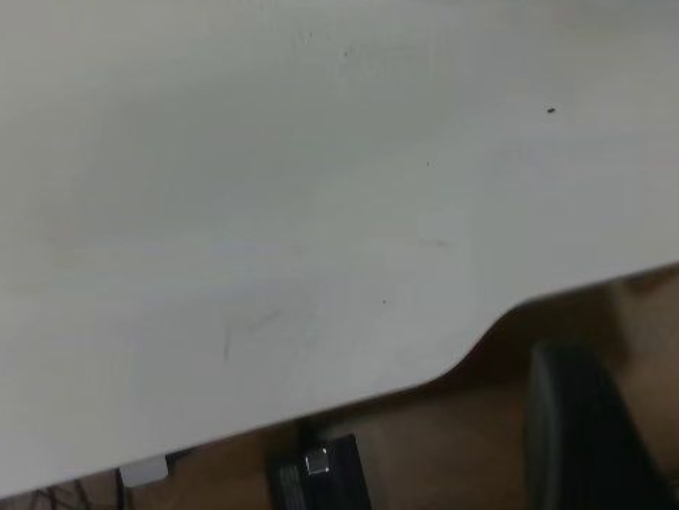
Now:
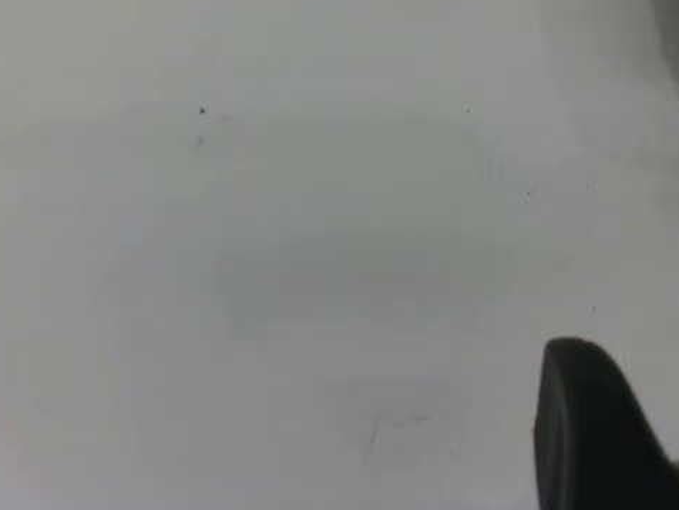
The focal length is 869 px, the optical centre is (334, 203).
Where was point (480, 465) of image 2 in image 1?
[340, 346]
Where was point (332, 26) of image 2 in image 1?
out of view
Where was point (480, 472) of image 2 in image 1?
[342, 353]
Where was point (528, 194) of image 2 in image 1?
[345, 54]
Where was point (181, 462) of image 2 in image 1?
[30, 417]
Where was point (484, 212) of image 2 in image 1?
[303, 83]
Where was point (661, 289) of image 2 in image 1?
[490, 130]
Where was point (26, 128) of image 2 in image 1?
out of view
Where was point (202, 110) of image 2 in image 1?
out of view
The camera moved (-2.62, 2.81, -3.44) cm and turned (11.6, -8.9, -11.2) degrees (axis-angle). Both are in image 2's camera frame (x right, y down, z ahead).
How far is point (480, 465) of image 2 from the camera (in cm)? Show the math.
In image 1: (340, 346)
Lens distortion: small
Corrected for the turn = (340, 346) rotated by (-11.6, 8.9, 11.2) degrees = (432, 550)
Disparity in y = 550 - 465 = 85 px
Pixels from centre = 550 - 203 = 347 px
Depth = (focal length * move down - pixels from centre * move ahead) / disparity = (869 * 2.81 - 347 * (-3.44)) / 85 = (2441.89 - (-1193.68)) / 85 = 3635.57 / 85 = 42.8 cm
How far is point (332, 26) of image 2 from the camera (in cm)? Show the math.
In image 1: out of view, so can't triangulate
Estimated depth: about 54.1 cm
